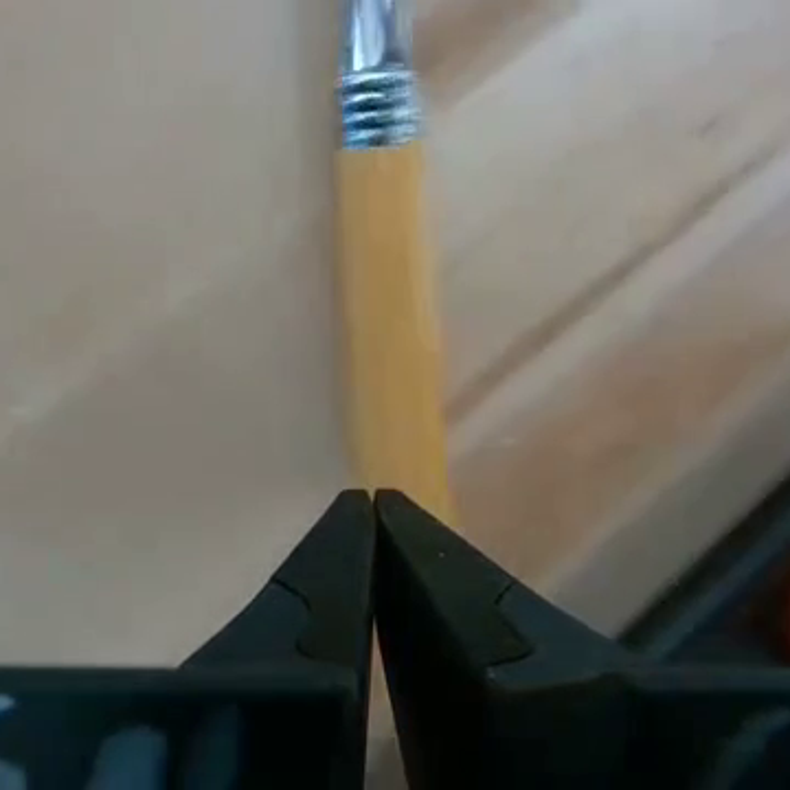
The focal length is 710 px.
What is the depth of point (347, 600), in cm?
7.1
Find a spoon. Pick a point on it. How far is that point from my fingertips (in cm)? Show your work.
Where the fingertips would meet: pixel (377, 525), depth ≈ 11.0 cm
Spoon: pixel (389, 308), depth ≈ 10.8 cm
Forward = object depth − fingertip depth = 10.8 − 11.0 = -0.2 cm
Right of the fingertips ≈ 0.2 cm
Down from the fingertips ≈ -3.3 cm
Straight-line distance = √(forward² + right² + down²) = √((-0.2)² + 0.2² + (-3.3)²) = 3.3 cm
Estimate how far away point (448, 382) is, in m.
0.121
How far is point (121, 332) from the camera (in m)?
0.097
